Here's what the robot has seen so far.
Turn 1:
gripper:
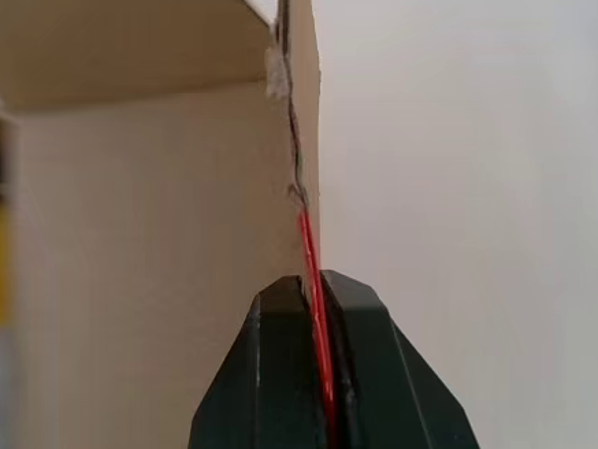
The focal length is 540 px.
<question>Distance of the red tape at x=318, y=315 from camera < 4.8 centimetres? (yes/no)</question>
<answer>No</answer>
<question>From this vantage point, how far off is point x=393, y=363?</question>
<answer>6.5 centimetres</answer>
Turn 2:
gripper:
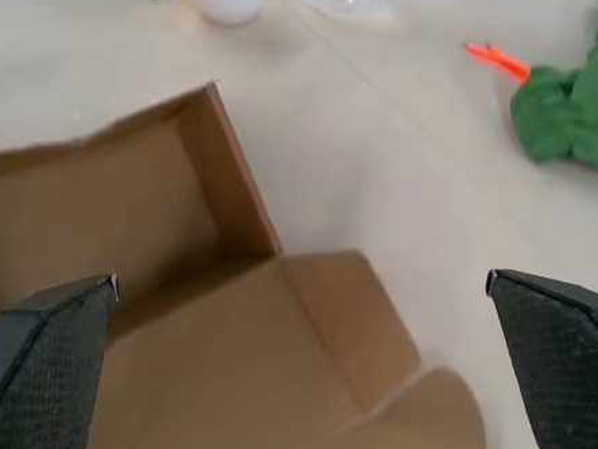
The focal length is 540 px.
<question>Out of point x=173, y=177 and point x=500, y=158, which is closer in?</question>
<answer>Point x=173, y=177</answer>
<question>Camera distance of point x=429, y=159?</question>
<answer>40.4 centimetres</answer>
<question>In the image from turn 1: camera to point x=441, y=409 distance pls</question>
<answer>6.2 centimetres</answer>
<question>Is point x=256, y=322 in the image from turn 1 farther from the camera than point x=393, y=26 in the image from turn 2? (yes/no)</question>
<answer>No</answer>
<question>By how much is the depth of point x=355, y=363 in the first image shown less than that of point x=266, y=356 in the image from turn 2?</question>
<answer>18.0 centimetres</answer>
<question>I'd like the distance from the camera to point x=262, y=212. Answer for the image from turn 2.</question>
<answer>26.9 centimetres</answer>
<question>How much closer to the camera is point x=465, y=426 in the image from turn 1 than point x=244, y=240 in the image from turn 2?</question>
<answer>22.3 centimetres</answer>
